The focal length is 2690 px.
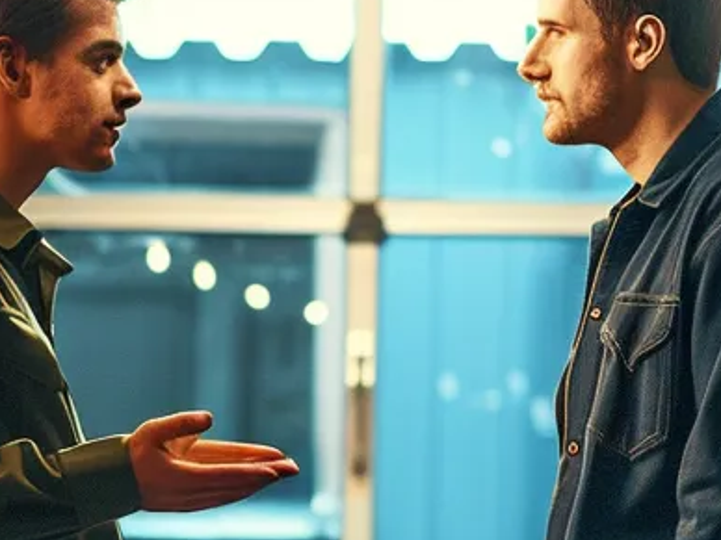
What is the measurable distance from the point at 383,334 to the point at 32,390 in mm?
4017

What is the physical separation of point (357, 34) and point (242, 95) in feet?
1.12

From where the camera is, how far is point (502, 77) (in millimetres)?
6843

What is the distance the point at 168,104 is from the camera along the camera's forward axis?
684 cm

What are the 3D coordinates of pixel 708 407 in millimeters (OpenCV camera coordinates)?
(336, 132, 2575)

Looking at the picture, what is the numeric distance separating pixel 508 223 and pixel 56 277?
12.2 ft

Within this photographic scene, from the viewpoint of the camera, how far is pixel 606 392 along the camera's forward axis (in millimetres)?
2733

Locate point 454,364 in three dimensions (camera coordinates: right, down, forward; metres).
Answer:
(0.24, 0.24, 6.78)

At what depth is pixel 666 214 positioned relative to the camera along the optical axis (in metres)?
2.79

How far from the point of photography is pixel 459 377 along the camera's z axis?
22.2ft

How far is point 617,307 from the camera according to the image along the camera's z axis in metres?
2.78

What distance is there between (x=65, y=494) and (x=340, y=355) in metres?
4.16

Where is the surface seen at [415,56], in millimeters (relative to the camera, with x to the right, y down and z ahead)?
(140, -540, 6808)

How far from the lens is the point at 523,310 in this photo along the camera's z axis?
679 centimetres

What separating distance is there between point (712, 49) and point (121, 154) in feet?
13.3

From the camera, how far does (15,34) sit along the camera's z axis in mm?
2860

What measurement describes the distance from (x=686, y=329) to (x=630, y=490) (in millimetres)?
171

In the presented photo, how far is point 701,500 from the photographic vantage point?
8.35ft
